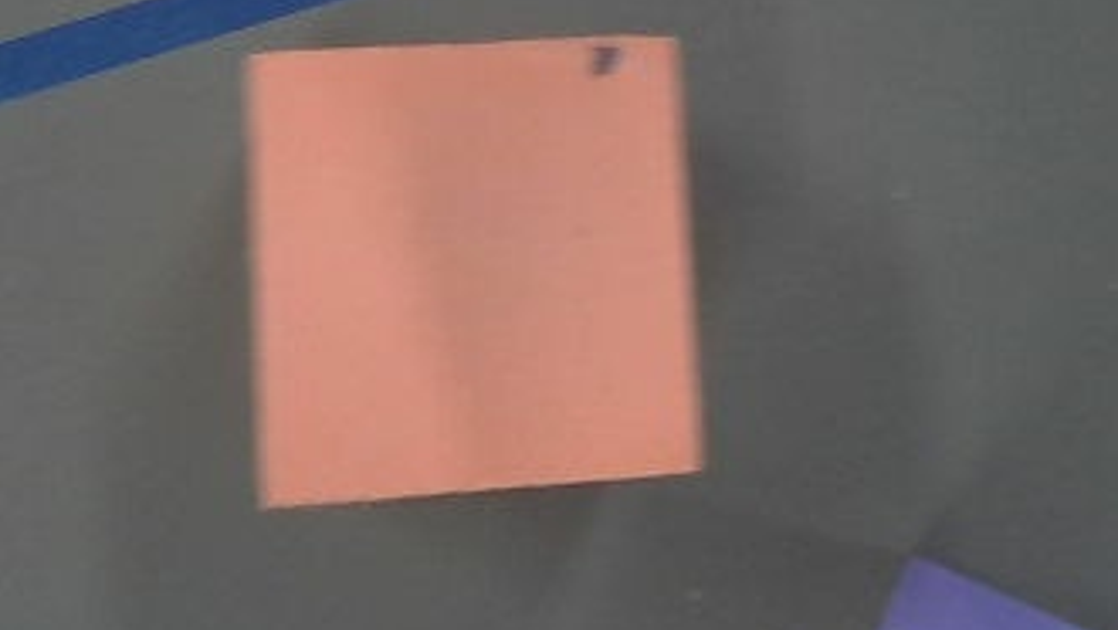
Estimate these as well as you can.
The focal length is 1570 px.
Would the orange block make it through a 3.8 centimetres-wide passage?
Answer:
nope
Tell me the distance from the camera to the orange block. (in centimetres)
Answer:
21.6
